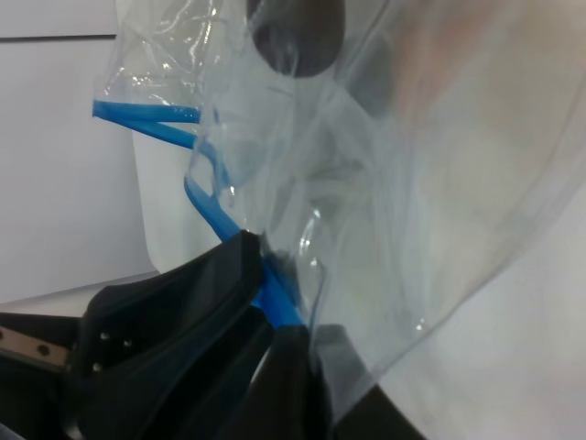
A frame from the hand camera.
Operator: What's the camera's distance to the surface at (515, 345), in cm?
Robot: 21.6
Operator: What's the depth to the surface at (455, 385), in cm?
Robot: 25.2
Operator: Is the surface at (455, 321) further away from the camera than the surface at (555, 324)?
Robot: Yes.
